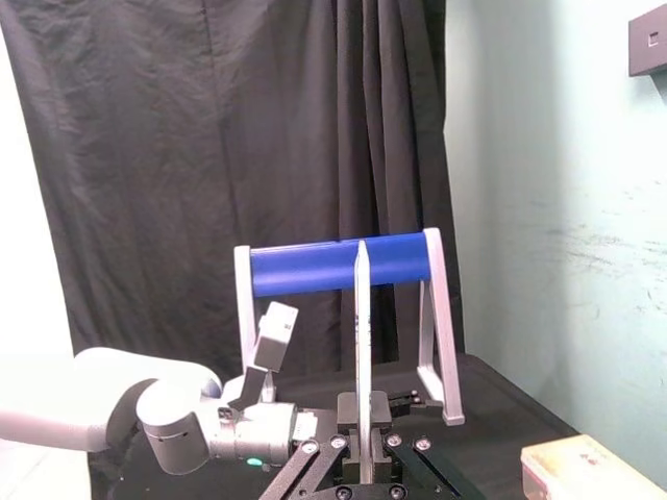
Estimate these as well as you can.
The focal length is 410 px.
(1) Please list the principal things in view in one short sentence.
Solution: The photo shows a dark curtain, a pale wall, a white robotic arm, a frame with a blue crosspiece, a gripper holding a thin upright object, and a small box.
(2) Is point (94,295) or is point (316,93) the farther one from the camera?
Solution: point (94,295)
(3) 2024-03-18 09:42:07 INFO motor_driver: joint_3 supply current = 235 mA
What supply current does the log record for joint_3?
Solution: 235 mA
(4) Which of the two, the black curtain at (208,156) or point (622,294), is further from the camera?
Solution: black curtain at (208,156)
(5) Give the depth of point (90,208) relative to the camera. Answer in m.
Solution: 1.36
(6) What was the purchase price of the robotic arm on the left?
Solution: The photo cannot show this.
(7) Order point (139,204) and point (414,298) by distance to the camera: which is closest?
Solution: point (414,298)
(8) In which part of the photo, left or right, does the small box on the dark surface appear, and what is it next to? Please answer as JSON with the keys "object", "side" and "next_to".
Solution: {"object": "small box", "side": "right", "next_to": "pale wall"}
